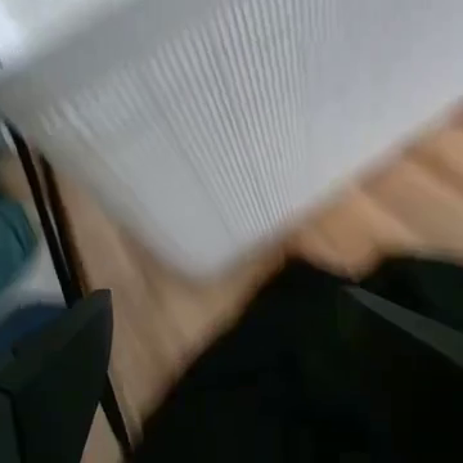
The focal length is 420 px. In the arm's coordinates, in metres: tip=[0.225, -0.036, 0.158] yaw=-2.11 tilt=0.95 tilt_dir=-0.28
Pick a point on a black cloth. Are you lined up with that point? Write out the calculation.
Black cloth: pixel (260, 405)
Where the gripper would land if it went straight down: (303, 403)
Error right in the image ≈ -0.026 m
Error up in the image ≈ 0.001 m
Image right, in the arm's axes = (cos(yaw), sin(yaw)) = (cos(-2.11), sin(-2.11)) = (-0.513, -0.858)
Image up, in the arm's axes = (-sin(yaw), cos(yaw)) = (0.858, -0.513)
Move = error right · image right + error up · image up = -0.026 · (-0.513, -0.858) + 0.001 · (0.858, -0.513) = (0.014, 0.022) m
Target = tip + move = (0.225, -0.036) + (0.014, 0.022) = (0.239, -0.014) m
Distance to move = √(0.014² + 0.022²) = 0.026 m
Lined up (within 0.02 m)? 0.026 ≥ 0.02, so no
